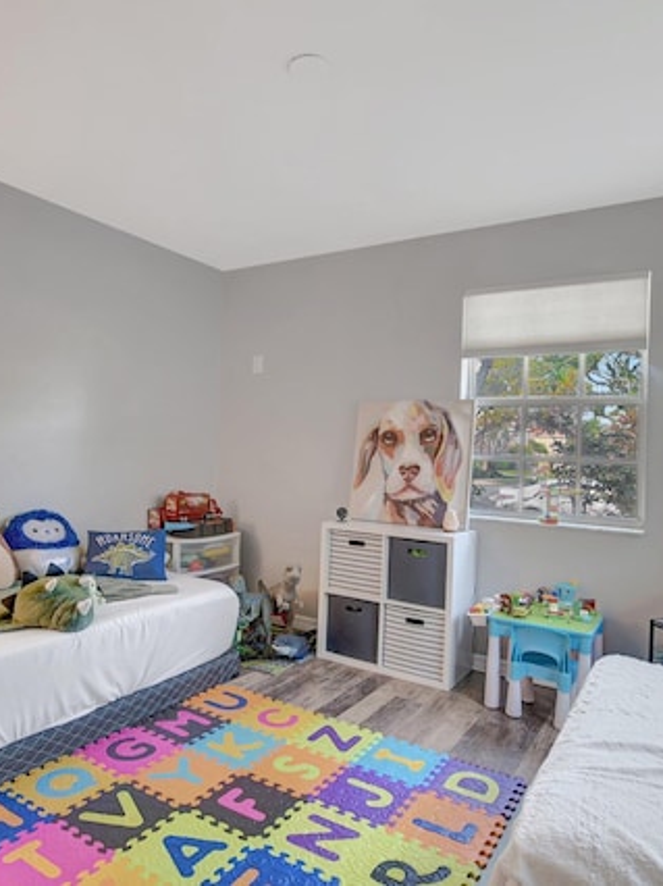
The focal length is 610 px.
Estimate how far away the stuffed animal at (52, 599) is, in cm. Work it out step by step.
Edge pixels: (4, 607), (102, 598)
Physical size ~ 39.4 cm
Size in the image = sqrt((102 - 4)**2 + (607 - 598)**2) = 98 px
Depth = focal length * physical size / size in the image = 610 * 39.4 / 98 = 245.2 cm
